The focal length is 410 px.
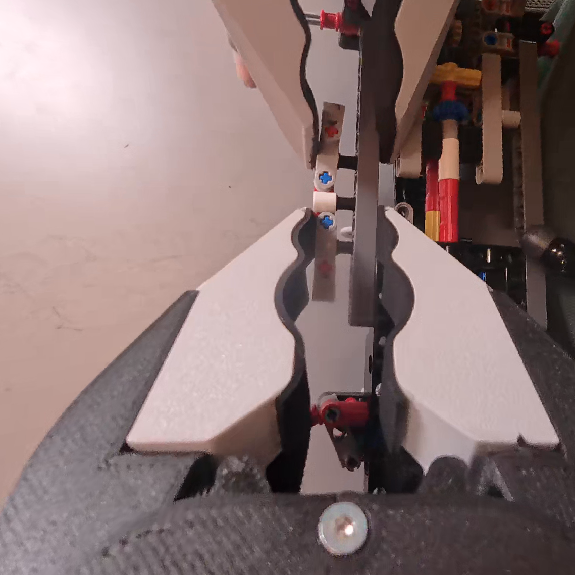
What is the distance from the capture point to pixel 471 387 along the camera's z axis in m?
0.070

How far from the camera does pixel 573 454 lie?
0.059 metres

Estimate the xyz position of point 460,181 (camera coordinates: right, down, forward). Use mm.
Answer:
(69, -43, 150)

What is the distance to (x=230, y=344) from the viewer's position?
85 millimetres

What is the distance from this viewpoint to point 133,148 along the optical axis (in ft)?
0.715

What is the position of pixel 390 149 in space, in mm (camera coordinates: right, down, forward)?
(38, -50, 139)

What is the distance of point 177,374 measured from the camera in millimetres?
80

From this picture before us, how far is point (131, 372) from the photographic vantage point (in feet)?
0.267

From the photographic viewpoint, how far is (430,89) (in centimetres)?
14.7

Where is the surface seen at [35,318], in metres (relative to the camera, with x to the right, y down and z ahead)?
(-0.115, 0.012, 0.212)

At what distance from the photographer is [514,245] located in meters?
0.145

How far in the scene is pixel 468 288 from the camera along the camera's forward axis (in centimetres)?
9.1

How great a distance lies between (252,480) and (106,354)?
0.162 m
